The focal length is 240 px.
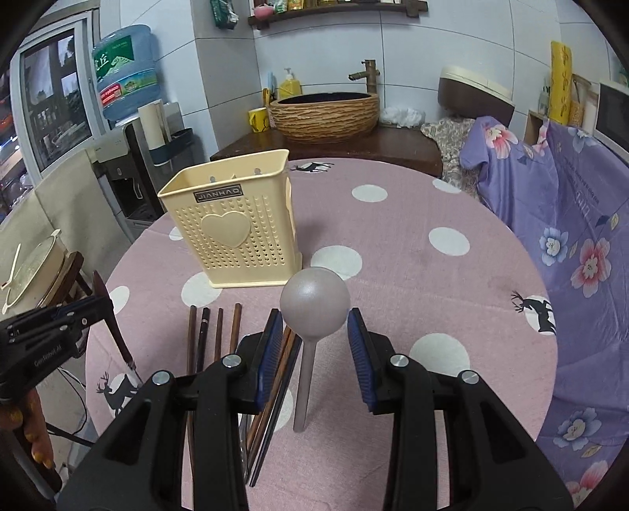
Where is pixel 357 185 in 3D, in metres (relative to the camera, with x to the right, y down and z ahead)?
(0.090, -0.144, 0.487)

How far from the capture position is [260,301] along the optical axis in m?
0.29

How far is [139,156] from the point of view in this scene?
628mm

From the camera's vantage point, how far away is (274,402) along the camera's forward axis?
0.20 meters

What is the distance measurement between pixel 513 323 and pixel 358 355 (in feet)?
0.87

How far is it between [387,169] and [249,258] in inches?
16.51

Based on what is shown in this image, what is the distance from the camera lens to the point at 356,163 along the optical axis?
575mm

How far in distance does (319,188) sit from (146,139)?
2.162 feet

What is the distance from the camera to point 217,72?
26.64 inches

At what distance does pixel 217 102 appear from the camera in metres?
0.74

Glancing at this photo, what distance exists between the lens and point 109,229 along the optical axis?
2.653ft

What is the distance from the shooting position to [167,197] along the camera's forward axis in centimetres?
21.4

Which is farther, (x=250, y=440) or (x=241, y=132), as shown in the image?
(x=241, y=132)

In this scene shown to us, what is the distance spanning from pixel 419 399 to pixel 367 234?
32.3 cm

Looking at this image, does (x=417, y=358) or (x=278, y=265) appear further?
(x=278, y=265)

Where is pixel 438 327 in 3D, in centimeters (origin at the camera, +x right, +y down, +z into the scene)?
(13.9, 8.2, 23.7)

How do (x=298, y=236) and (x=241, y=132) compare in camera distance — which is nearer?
(x=298, y=236)

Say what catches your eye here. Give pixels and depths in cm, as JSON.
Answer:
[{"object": "cream perforated utensil holder", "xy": [232, 228], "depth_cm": 24.5}, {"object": "grey spoon", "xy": [315, 303], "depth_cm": 12.7}]
